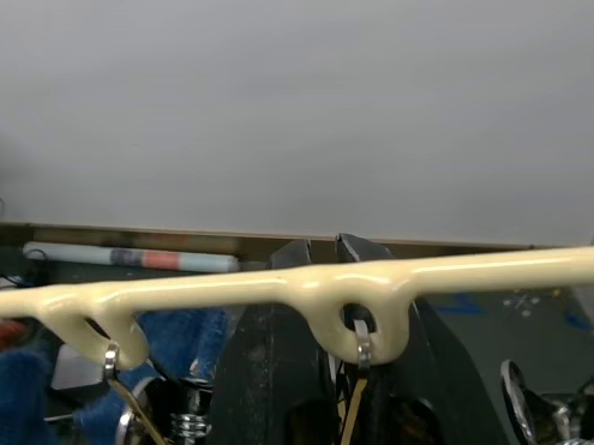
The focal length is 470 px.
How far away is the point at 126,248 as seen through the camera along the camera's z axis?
110.9 cm

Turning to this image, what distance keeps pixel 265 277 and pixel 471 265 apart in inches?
1.08

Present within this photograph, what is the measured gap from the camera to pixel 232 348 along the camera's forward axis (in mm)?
66

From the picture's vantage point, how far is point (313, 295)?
6.4cm

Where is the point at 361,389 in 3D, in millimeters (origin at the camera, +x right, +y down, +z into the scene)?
(9, 23, 67)

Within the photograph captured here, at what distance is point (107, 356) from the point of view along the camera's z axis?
0.238ft

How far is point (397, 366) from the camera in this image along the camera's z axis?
63 millimetres

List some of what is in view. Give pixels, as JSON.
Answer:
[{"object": "clip hanger", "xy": [295, 288]}]

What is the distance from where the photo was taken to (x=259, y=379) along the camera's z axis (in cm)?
6.1

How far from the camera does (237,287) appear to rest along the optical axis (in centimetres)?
6.6

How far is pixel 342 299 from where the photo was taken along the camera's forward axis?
63 millimetres

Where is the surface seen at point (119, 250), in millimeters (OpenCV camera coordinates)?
(-421, 66, 1098)

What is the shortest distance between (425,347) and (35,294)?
0.057 meters
